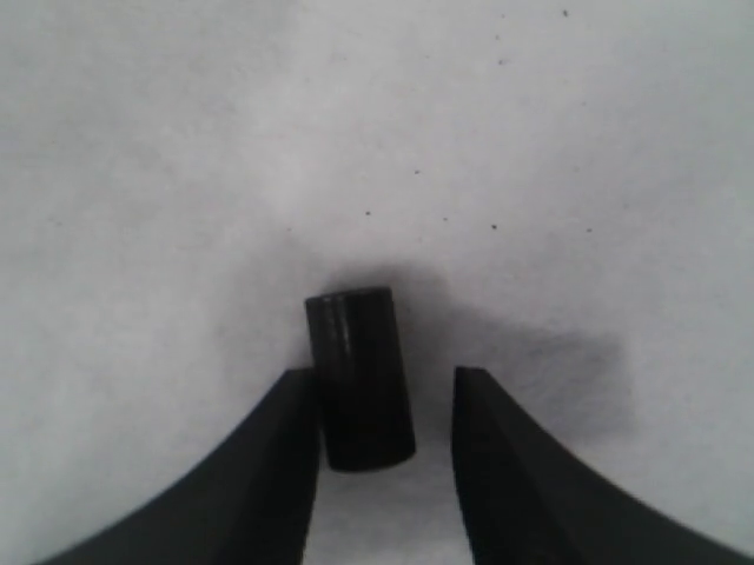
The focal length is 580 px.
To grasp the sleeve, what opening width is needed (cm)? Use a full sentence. The estimated width of the sleeve is 1.7 cm.
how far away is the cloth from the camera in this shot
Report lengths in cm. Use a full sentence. The z-distance from the camera to the cloth is 13.2 cm.
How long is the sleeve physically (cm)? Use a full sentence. Judging from the image, the sleeve is about 3.4 cm long.
